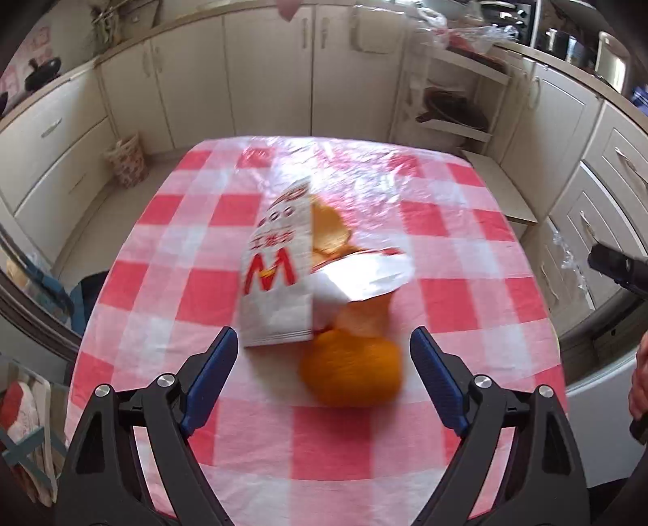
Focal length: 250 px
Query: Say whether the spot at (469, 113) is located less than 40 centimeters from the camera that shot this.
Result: No.
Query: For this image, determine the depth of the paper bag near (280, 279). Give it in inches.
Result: Approximately 6.7 inches.
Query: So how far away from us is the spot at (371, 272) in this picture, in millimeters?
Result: Approximately 171 millimeters.
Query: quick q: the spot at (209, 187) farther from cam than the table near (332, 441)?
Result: Yes.
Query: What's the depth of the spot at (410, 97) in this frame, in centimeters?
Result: Approximately 80.2 centimeters.
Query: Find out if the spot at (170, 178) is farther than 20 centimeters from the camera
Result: Yes.
